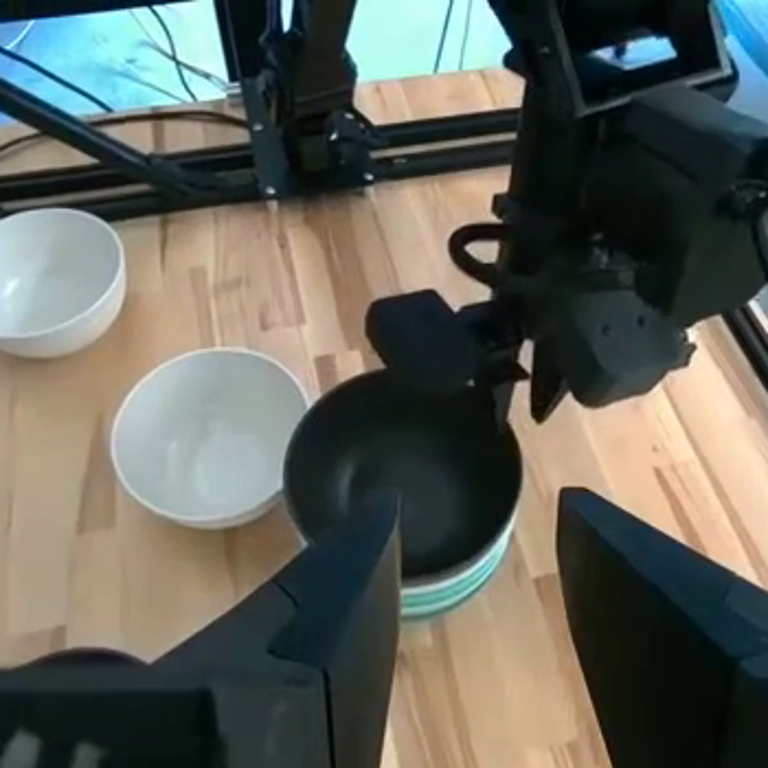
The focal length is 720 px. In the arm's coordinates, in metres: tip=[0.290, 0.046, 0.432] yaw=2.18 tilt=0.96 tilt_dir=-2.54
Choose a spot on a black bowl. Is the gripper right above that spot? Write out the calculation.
Black bowl: pixel (409, 442)
Where the gripper would land: below the picture
Offset right in the picture ≈ -0.015 m
Offset up in the picture ≈ 0.211 m
Picture right, in the arm's axes = (cos(yaw), sin(yaw)) = (cos(2.18), sin(2.18)) = (-0.572, 0.820)
Picture up, in the arm's axes = (-sin(yaw), cos(yaw)) = (-0.820, -0.572)
Move = offset right * picture right + offset up * picture up = -0.015 * (-0.572, 0.820) + 0.211 * (-0.820, -0.572) = (-0.164, -0.133) m
New position = tip + move = (0.290, 0.046) + (-0.164, -0.133) = (0.126, -0.087) m
Length of the move = sqrt((-0.164)^2 + (-0.133)^2) = 0.211 m
Lined up (within 0.02 m)? 0.211 >= 0.02, so no
